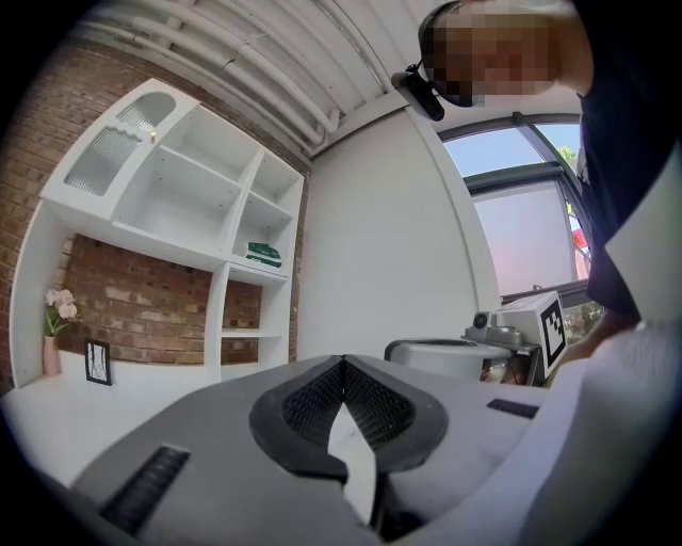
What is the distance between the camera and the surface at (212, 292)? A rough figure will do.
57 cm
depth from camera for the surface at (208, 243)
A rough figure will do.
65 cm
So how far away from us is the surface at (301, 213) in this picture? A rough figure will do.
135 cm
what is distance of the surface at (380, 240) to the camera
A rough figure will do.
90 cm
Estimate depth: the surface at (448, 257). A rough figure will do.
67 cm
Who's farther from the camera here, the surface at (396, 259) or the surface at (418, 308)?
the surface at (396, 259)
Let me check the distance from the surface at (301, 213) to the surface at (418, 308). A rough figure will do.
119 cm
